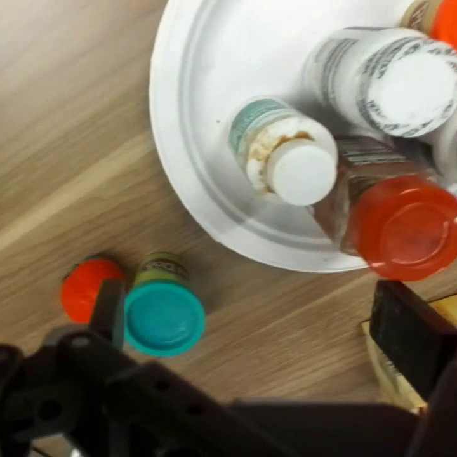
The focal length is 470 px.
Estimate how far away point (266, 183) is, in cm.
21.6
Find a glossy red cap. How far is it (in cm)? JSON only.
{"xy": [409, 223], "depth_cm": 18.5}
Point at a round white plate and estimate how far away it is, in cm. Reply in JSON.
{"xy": [234, 45], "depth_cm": 26.3}
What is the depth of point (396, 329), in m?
0.144
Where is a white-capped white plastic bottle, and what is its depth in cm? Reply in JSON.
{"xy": [384, 73], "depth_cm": 18.8}
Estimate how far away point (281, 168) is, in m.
0.193
